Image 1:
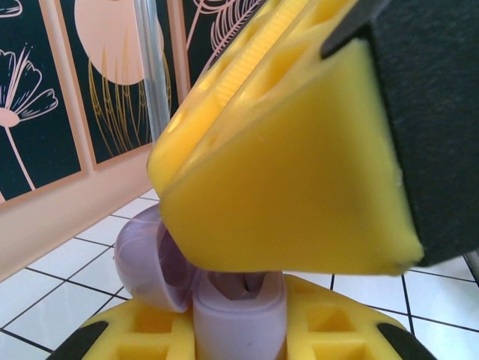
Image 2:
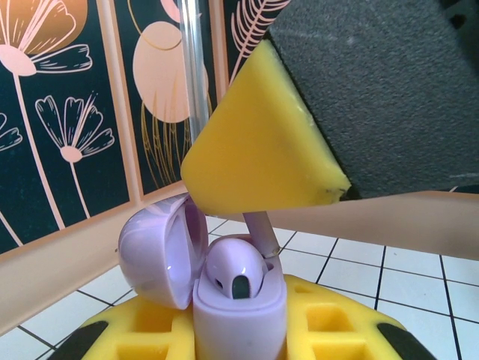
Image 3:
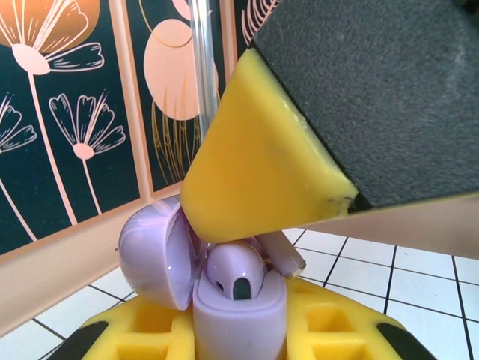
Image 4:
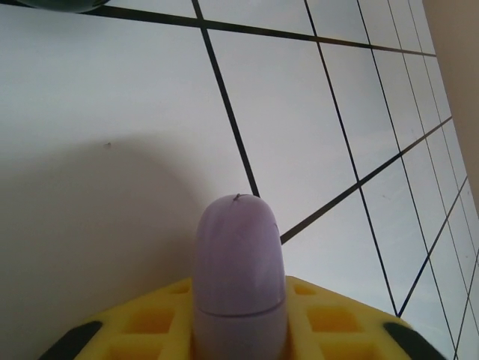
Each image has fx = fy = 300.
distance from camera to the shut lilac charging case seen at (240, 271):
59 mm
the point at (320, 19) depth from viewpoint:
203 mm
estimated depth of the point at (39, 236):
73 mm
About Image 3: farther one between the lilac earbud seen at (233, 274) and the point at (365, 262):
the point at (365, 262)
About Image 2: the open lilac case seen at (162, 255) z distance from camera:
63 mm
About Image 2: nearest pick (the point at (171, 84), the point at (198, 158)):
the point at (198, 158)
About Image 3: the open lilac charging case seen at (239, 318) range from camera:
56 mm
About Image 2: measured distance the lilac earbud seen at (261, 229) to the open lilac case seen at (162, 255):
28 mm
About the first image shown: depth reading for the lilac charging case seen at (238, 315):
55 mm
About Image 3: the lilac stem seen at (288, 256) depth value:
72 mm
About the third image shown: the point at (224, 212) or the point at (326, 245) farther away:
the point at (326, 245)
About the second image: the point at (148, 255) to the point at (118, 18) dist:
715 mm
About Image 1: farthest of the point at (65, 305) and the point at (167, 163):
the point at (65, 305)
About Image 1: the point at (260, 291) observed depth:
62 mm
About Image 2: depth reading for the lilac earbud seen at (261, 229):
79 mm
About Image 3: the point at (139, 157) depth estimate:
688 mm
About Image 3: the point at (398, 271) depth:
544 mm
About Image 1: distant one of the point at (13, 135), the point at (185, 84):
the point at (185, 84)
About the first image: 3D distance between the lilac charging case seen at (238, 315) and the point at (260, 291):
9 mm
